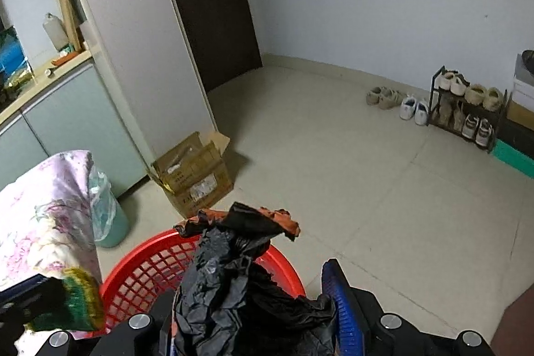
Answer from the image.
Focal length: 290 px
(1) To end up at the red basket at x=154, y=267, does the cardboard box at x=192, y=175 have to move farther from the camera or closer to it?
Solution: closer
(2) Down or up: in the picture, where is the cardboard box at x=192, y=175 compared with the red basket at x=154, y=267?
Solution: up
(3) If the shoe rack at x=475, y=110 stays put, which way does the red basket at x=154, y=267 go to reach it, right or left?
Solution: right
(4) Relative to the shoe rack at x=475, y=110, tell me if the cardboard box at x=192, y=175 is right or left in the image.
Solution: left
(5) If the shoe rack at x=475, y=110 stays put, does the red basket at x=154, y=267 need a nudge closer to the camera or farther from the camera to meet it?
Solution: farther
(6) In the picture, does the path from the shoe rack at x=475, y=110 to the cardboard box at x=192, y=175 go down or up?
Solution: down
